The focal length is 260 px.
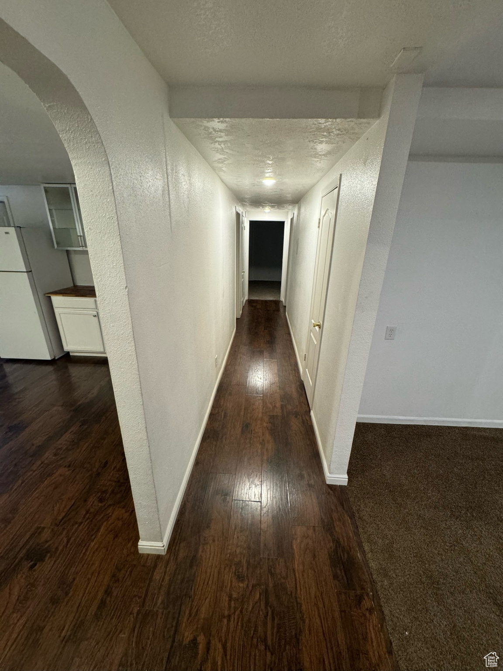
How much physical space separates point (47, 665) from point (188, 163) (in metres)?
2.42

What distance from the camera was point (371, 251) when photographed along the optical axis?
1.31 meters

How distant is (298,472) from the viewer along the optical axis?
189 centimetres

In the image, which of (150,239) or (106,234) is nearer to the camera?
(106,234)

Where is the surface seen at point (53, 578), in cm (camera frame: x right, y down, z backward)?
(-99, 122, -129)

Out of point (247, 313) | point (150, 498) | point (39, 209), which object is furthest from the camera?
point (247, 313)

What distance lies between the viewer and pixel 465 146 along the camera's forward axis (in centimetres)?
152

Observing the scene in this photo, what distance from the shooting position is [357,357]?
150 cm

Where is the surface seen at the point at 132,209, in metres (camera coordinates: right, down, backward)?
(-0.44, -0.46, -0.93)

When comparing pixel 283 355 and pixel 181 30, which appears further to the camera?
pixel 283 355

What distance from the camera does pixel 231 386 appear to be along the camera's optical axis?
9.65 ft

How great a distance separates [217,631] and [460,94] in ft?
8.49

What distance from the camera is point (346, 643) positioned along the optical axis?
110 centimetres

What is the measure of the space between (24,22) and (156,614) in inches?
80.4

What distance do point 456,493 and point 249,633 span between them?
1.59 m

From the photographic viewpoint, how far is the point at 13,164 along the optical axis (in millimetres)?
2373

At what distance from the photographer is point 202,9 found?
2.51 feet

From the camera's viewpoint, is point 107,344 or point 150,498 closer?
point 107,344

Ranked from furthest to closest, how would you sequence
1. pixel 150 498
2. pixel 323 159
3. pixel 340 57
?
pixel 323 159 > pixel 150 498 > pixel 340 57

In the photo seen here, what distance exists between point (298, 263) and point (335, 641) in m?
4.00

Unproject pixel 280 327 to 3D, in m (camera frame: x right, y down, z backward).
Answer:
(0.54, -0.15, -4.86)

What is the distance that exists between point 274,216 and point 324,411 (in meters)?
5.63

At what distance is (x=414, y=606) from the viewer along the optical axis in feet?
4.00
